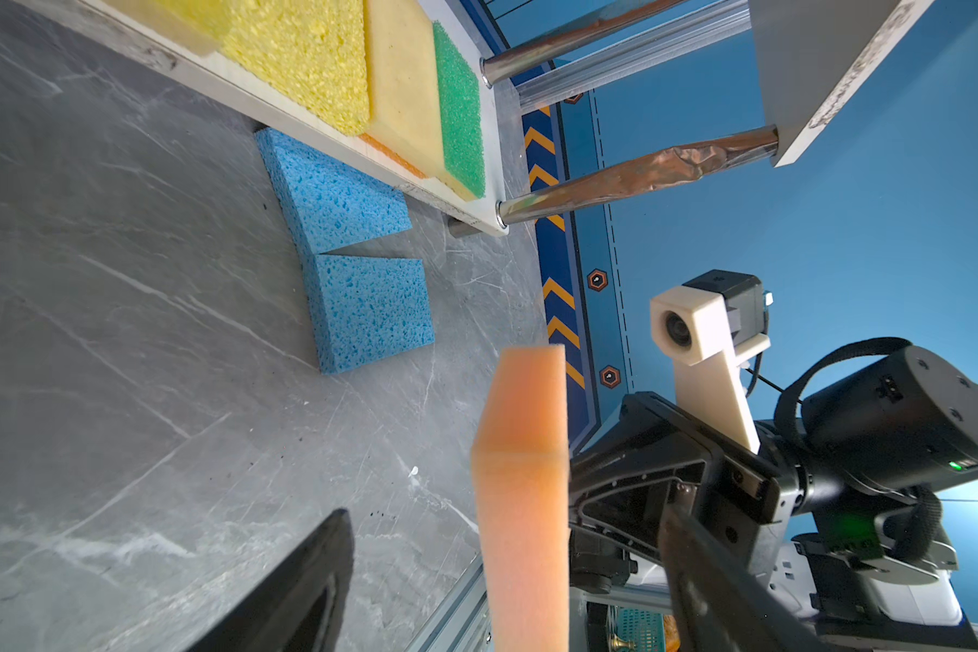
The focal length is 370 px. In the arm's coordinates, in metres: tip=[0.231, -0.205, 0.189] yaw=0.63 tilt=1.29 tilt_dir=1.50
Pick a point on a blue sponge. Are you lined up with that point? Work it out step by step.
Blue sponge: pixel (367, 295)
Going straight down, the gripper lands at: (130, 507)
Offset right in the picture ≈ 0.097 m
Offset up in the picture ≈ 0.132 m
Picture right, in the arm's axes = (cos(yaw), sin(yaw)) = (cos(0.63), sin(0.63)) = (0.808, 0.589)
Picture up, in the arm's axes = (-sin(yaw), cos(yaw)) = (-0.589, 0.808)
Move = offset right · picture right + offset up · picture up = 0.097 · (0.808, 0.589) + 0.132 · (-0.589, 0.808) = (0.001, 0.164) m
New position = tip + move = (0.231, -0.205) + (0.001, 0.164) = (0.232, -0.041) m
Length of the move = √(0.001² + 0.164²) = 0.164 m
Lined up (within 0.02 m)? 0.164 ≥ 0.02, so no
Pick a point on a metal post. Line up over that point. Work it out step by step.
Metal post: pixel (559, 44)
Going straight down, the gripper lands at: (130, 507)
Offset right in the picture ≈ 0.173 m
Offset up in the picture ≈ 0.412 m
Picture right, in the arm's axes = (cos(yaw), sin(yaw)) = (cos(0.63), sin(0.63)) = (0.808, 0.589)
Picture up, in the arm's axes = (-sin(yaw), cos(yaw)) = (-0.589, 0.808)
Move = offset right · picture right + offset up · picture up = 0.173 · (0.808, 0.589) + 0.412 · (-0.589, 0.808) = (-0.103, 0.435) m
New position = tip + move = (0.231, -0.205) + (-0.103, 0.435) = (0.128, 0.230) m
Length of the move = √((-0.103)² + 0.435²) = 0.447 m
Lined up to begin with (within 0.02 m)? 0.447 ≥ 0.02, so no
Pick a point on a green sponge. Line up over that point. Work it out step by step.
Green sponge: pixel (458, 82)
Going straight down, the gripper lands at: (130, 507)
Offset right in the picture ≈ 0.096 m
Offset up in the picture ≈ 0.304 m
Picture right, in the arm's axes = (cos(yaw), sin(yaw)) = (cos(0.63), sin(0.63)) = (0.808, 0.589)
Picture up, in the arm's axes = (-sin(yaw), cos(yaw)) = (-0.589, 0.808)
Move = offset right · picture right + offset up · picture up = 0.096 · (0.808, 0.589) + 0.304 · (-0.589, 0.808) = (-0.101, 0.302) m
New position = tip + move = (0.231, -0.205) + (-0.101, 0.302) = (0.130, 0.097) m
Length of the move = √((-0.101)² + 0.302²) = 0.318 m
Lined up to begin with (within 0.02 m)? 0.318 ≥ 0.02, so no
